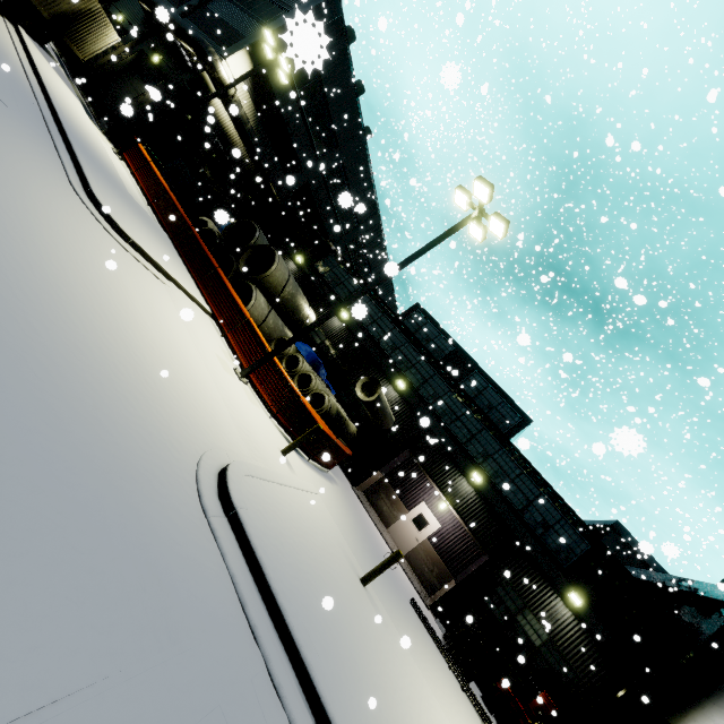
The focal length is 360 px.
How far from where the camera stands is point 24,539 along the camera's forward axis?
2.66 metres

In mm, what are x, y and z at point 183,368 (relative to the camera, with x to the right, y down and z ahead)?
(-3903, 136, 7930)

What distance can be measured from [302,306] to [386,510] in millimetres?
11964

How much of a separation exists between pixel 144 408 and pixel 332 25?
85.9 ft

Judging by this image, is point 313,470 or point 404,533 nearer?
point 313,470

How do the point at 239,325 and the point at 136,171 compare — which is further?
the point at 136,171

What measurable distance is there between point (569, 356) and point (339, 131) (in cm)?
2704

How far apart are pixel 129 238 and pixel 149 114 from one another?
8546mm

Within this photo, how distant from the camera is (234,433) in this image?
8.19 metres

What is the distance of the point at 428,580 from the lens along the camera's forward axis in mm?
18062

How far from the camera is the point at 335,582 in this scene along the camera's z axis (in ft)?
23.3

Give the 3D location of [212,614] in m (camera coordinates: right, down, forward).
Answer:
(-1.61, 2.72, 3.90)

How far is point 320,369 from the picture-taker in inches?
722

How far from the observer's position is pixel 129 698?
8.57 feet

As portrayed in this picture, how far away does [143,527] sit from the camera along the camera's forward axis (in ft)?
12.5

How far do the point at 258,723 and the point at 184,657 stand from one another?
3.53 ft

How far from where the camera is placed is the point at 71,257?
643cm

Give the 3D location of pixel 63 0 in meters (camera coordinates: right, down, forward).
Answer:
(-13.20, -16.01, 16.03)

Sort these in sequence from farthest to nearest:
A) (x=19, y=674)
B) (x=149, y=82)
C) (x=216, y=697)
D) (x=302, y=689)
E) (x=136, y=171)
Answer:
(x=149, y=82), (x=136, y=171), (x=302, y=689), (x=216, y=697), (x=19, y=674)

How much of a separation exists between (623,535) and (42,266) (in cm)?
4186

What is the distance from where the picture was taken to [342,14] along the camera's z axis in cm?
2109

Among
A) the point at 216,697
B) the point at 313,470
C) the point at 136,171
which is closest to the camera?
the point at 216,697

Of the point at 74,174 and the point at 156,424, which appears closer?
the point at 156,424
